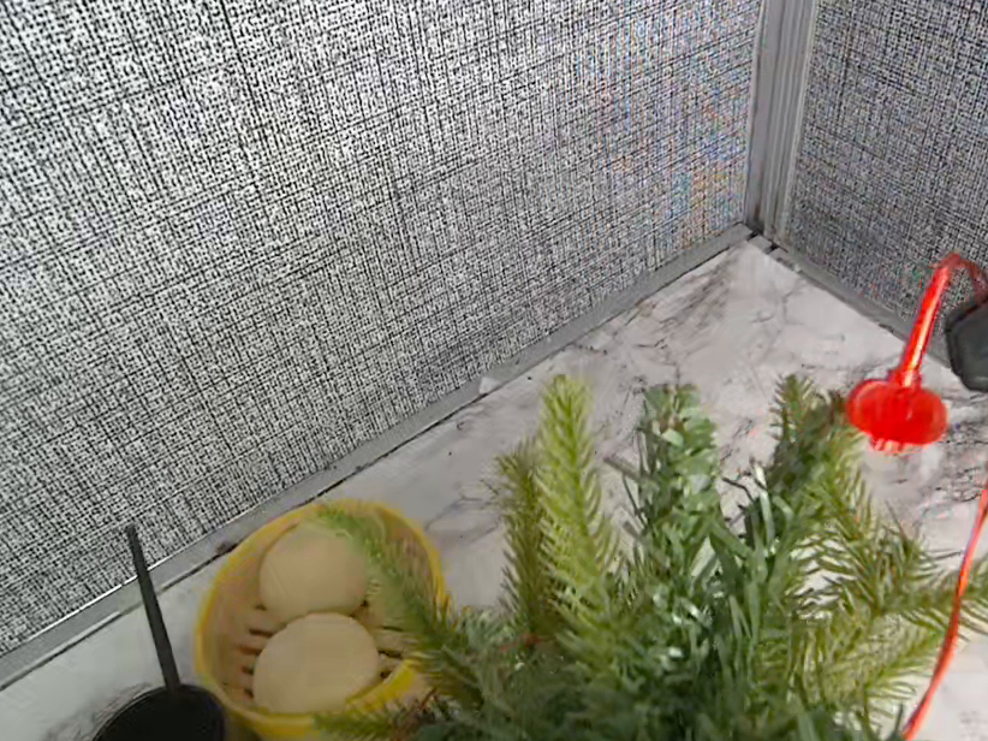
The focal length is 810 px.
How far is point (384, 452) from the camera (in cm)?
68.3
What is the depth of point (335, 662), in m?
0.500
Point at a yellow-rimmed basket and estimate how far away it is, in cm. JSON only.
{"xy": [237, 626], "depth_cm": 54.6}
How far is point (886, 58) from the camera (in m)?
0.701
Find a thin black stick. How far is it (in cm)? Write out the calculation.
Position in the image: (148, 596)
Edges: (128, 526), (175, 687)
Apparent size = sqrt((175 - 128)^2 + (687 - 526)^2) = 168 px
Actual size: about 9.0 cm
Distance = focal length * actual size / apparent size = 810 * 9.0 / 168 = 43.4 cm
